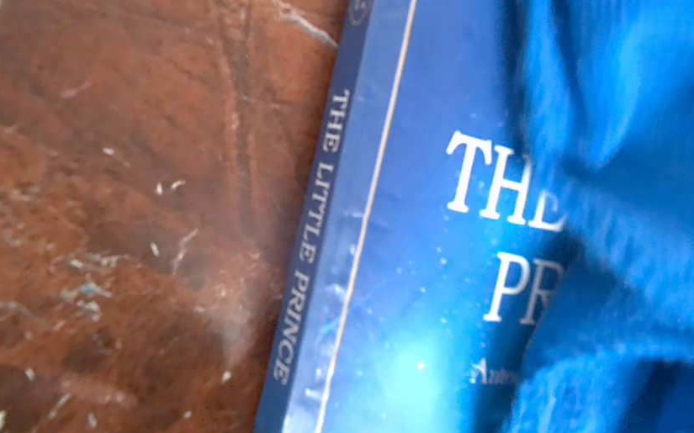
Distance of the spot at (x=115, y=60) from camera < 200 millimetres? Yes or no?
Yes
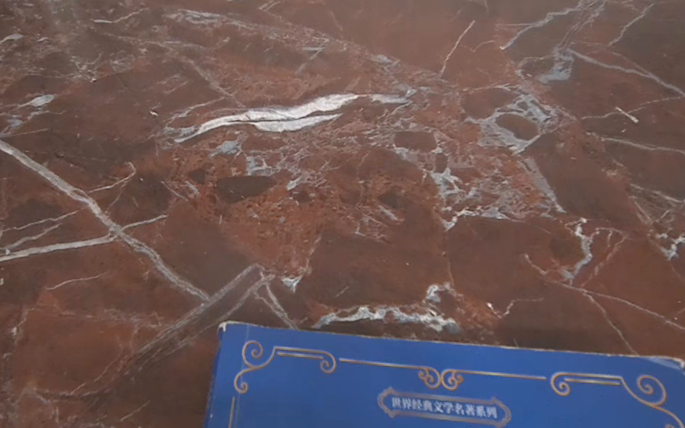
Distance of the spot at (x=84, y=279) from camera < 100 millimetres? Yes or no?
No
